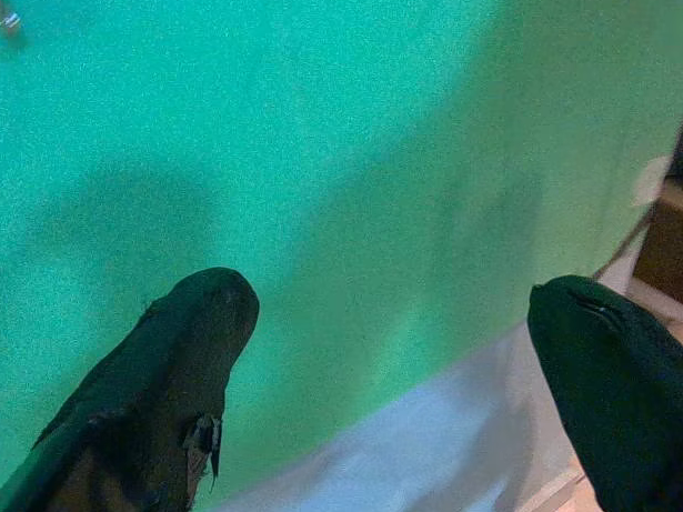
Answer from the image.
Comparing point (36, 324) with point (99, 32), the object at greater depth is point (36, 324).
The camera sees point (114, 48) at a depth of 15.3 centimetres.
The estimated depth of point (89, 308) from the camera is 19.2 centimetres.
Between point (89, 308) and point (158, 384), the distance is 15.3 centimetres.
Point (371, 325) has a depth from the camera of 29.4 centimetres.
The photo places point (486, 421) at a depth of 47.6 centimetres.
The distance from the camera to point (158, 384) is 6.2 centimetres.
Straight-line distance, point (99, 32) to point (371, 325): 21.2 centimetres.
